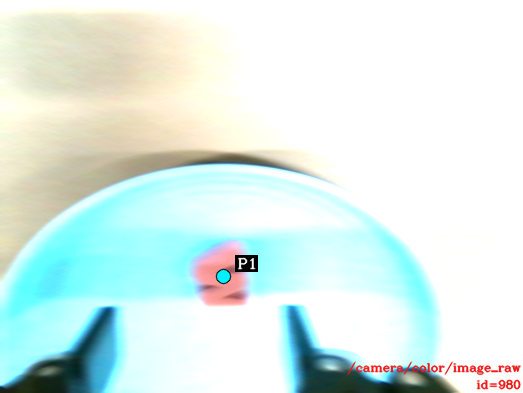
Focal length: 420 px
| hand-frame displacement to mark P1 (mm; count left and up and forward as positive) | (-9, 10, 21) |
